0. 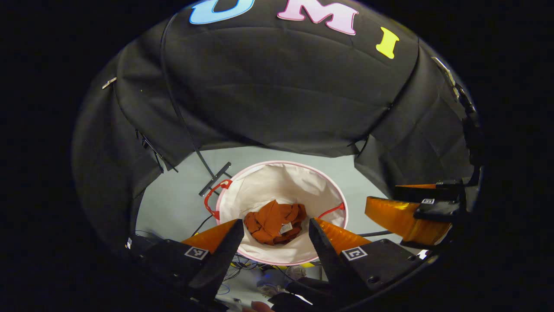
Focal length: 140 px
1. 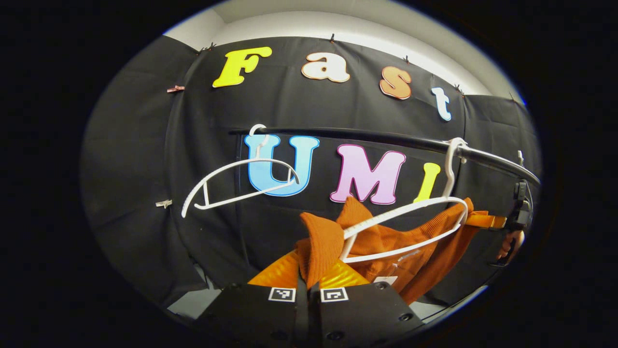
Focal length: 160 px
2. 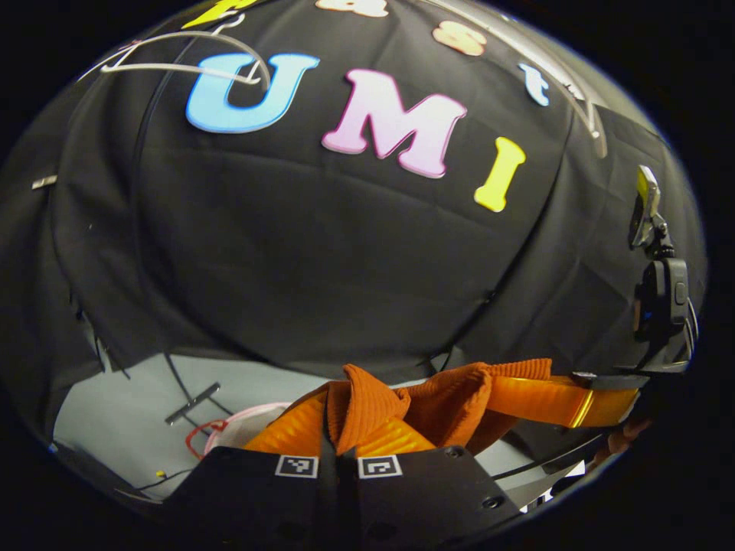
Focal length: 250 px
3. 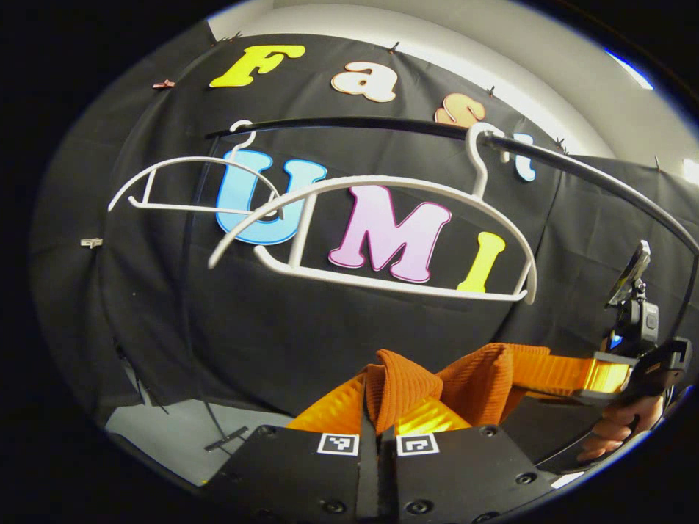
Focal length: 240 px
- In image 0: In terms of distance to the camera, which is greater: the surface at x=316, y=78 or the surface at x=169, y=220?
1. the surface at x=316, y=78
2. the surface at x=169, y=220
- 2
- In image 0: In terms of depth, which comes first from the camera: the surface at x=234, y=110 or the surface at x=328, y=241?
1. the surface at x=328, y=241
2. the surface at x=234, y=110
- 1
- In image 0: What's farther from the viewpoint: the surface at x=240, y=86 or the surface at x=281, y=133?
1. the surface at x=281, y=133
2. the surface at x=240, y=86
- 1
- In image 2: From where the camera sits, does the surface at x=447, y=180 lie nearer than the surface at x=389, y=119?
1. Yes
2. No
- 2
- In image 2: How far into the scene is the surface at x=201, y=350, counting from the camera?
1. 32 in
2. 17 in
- 1
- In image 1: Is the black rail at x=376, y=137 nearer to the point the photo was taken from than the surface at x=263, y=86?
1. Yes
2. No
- 1
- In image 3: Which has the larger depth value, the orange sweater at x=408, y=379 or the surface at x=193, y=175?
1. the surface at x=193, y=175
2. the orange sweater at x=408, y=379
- 1
